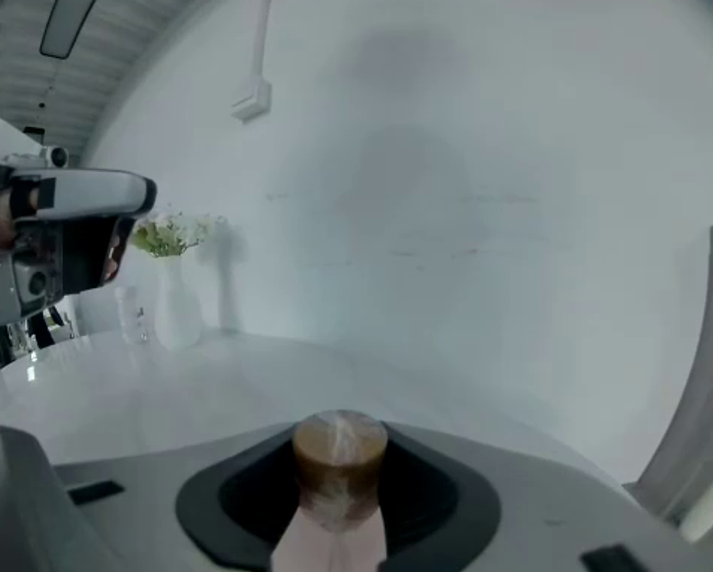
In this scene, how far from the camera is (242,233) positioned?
0.515m

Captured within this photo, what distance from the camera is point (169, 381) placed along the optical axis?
29.2 centimetres

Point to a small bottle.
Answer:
(340, 466)

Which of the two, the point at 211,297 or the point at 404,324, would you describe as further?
the point at 211,297

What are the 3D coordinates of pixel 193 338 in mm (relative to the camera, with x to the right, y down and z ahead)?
(-374, 114, 433)

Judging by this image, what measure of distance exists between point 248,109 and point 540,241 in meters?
0.670

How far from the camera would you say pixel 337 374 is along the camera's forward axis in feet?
1.238

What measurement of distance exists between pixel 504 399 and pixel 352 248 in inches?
16.07

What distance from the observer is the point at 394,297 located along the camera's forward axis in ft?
1.347

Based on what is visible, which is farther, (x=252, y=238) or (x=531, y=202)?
(x=252, y=238)

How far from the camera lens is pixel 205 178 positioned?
54.8 centimetres

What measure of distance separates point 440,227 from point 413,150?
14.7 centimetres

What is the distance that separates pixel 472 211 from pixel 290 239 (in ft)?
1.163

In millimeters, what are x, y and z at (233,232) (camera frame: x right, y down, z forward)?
(-310, -143, 524)

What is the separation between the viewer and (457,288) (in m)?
0.374

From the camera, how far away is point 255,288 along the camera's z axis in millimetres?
516

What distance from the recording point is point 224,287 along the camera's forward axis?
21.80 inches
